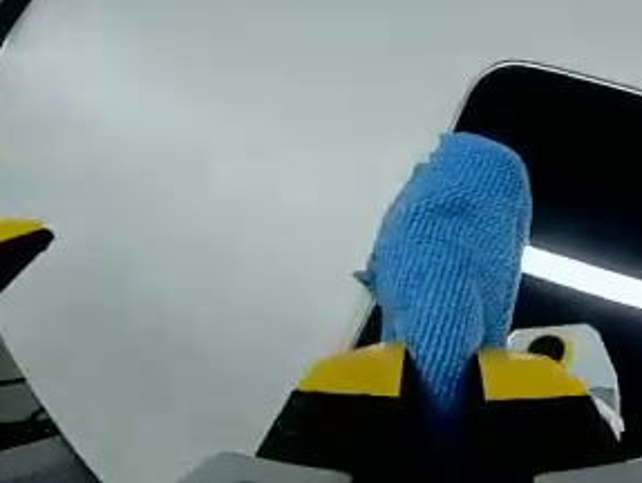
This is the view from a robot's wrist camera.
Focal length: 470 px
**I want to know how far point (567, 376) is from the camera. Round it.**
about 8 centimeters

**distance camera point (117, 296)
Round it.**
about 21 centimeters

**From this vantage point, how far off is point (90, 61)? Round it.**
about 28 centimeters

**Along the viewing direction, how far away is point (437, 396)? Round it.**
about 9 centimeters

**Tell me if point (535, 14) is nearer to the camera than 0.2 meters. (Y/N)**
Y

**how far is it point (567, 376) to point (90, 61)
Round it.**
about 32 centimeters

